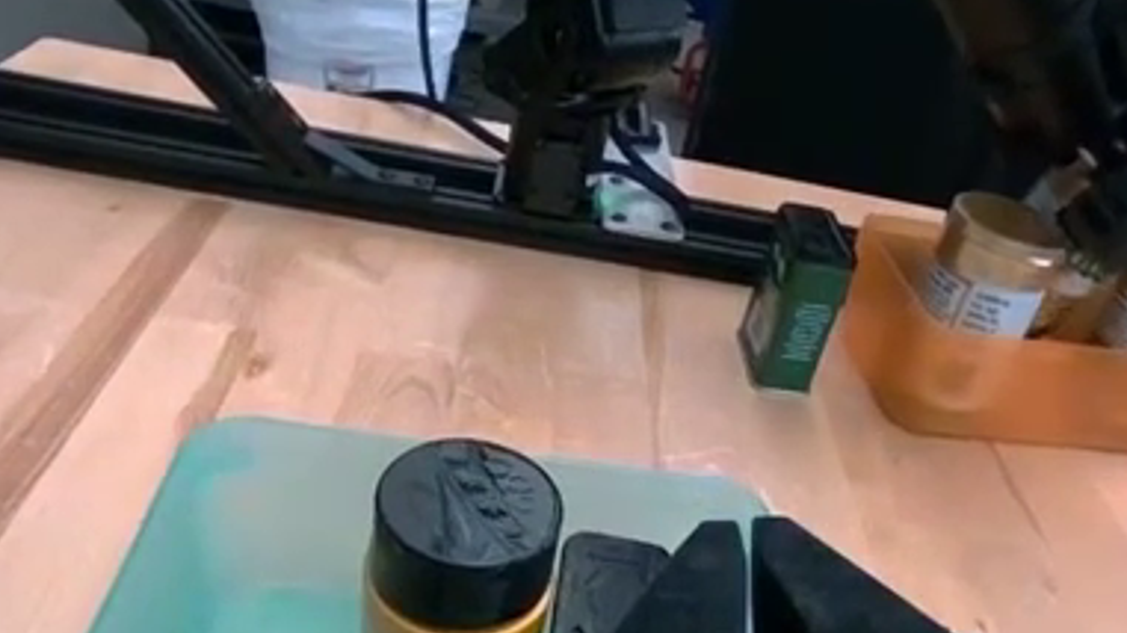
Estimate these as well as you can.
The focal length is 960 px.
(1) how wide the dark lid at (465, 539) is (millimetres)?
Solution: Around 41 millimetres.
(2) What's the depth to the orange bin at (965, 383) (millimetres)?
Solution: Around 478 millimetres.
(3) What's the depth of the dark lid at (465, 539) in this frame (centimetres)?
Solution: Around 22 centimetres.
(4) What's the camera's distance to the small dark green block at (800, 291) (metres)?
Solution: Around 0.47 metres.
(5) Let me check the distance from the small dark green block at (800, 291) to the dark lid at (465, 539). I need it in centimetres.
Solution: Around 29 centimetres.
